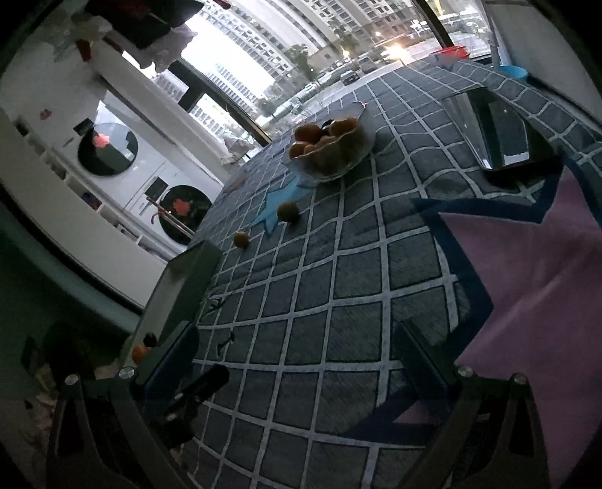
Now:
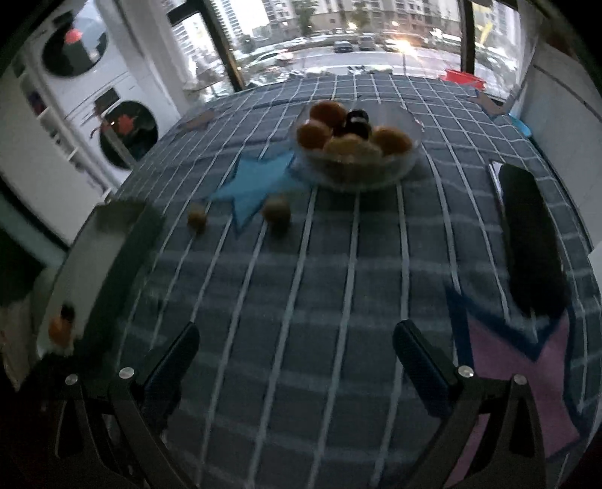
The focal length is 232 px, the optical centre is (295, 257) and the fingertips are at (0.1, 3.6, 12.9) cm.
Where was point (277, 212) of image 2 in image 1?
[286, 209]
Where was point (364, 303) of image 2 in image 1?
[349, 242]
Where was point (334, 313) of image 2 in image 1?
[329, 255]
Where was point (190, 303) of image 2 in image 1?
[239, 291]
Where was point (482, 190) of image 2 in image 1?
[442, 125]
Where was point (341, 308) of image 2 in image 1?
[333, 250]
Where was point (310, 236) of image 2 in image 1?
[313, 218]
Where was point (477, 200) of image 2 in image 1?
[437, 133]
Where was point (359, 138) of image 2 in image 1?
[326, 137]
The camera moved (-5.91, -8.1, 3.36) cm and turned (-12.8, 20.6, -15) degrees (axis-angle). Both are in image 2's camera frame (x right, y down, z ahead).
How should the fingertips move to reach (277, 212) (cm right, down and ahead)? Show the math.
Same point in image 1: (286, 209)
Lens distortion: small
Corrected for the turn = (286, 209) rotated by (12.8, -20.6, 15) degrees = (217, 132)
Shift in y = 132 - 212 = -80 px
Pixels from centre = 132 - 257 = -125 px
Depth = (focal length * move down - pixels from centre * move ahead) / shift = (232 * (-8.1) - (-125) * 3.36) / (-80) = (-1879.2 - (-420)) / (-80) = -1459.2 / (-80) = 18.2 cm
Right of the camera = (x - centre x) * depth / focal length = (277 - 295) * 18.2 / 232 = -1.4 cm
Down from the camera = (y - centre y) * depth / focal length = (212 - 257) * 18.2 / 232 = -3.5 cm
Offset = (right, down, depth) - fingertips = (-1.4, -3.5, 18.2) - (0.1, 3.6, 12.9) = (-1.5, -7.1, 5.3) cm
Between the fingers? no
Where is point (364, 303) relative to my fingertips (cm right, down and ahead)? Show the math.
Same point in image 1: (349, 242)
Lens distortion: small
Corrected for the turn = (349, 242) rotated by (12.8, -20.6, 15) degrees = (275, 193)
Shift in y = 193 - 303 = -110 px
Pixels from centre = 193 - 257 = -64 px
Depth = (focal length * move down - pixels from centre * move ahead) / shift = (232 * (-8.1) - (-64) * 3.36) / (-110) = (-1879.2 - (-215.04)) / (-110) = -1664.16 / (-110) = 15.1 cm
Right of the camera ≈ 4.7 cm
Down from the camera ≈ 3.1 cm
Offset = (right, down, depth) - fingertips = (4.7, 3.1, 15.1) - (0.1, 3.6, 12.9) = (4.6, -0.5, 2.2) cm
Between the fingers? no
